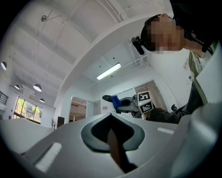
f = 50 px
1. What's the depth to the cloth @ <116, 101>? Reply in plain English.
Along the camera's viewing axis, the cloth @ <116, 101> is 0.26 metres out.
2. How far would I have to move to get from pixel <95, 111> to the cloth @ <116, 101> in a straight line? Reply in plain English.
The distance from pixel <95, 111> to the cloth @ <116, 101> is 3.39 metres.
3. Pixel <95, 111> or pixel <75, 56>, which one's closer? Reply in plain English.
In the comparison between pixel <75, 56> and pixel <95, 111>, the closer to the camera is pixel <75, 56>.
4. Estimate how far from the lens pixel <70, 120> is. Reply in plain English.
Pixel <70, 120> sits 2.90 metres from the camera.
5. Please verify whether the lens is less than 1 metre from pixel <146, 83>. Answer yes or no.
No.
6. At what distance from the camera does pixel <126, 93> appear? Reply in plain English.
Pixel <126, 93> is at a depth of 2.65 metres.
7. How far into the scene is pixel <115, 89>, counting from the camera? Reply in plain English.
As far as I can tell, pixel <115, 89> is 3.02 metres from the camera.
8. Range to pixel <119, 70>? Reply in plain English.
Looking through the camera, pixel <119, 70> is about 3.31 metres away.
